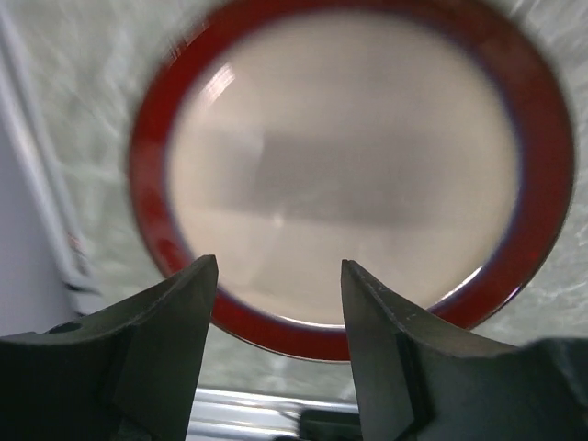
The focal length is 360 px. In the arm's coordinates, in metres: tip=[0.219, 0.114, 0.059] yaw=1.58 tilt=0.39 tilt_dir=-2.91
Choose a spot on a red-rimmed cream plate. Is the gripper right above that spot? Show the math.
Red-rimmed cream plate: at (390, 135)
Going straight down, the gripper lands at: (291, 208)
Error right in the image ≈ 0.047 m
Error up in the image ≈ 0.042 m
Image right, in the arm's axes = (cos(yaw), sin(yaw)) = (cos(1.58), sin(1.58)) = (-0.009, 1.000)
Image up, in the arm's axes = (-sin(yaw), cos(yaw)) = (-1.000, -0.009)
Move = error right × image right + error up × image up = 0.047 × (-0.009, 1.000) + 0.042 × (-1.000, -0.009) = (-0.042, 0.047) m
New position = tip + move = (0.219, 0.114) + (-0.042, 0.047) = (0.177, 0.161) m
Distance to move = √((-0.042)² + 0.047²) = 0.063 m
Lined up (within 0.02 m)? 0.063 ≥ 0.02, so no
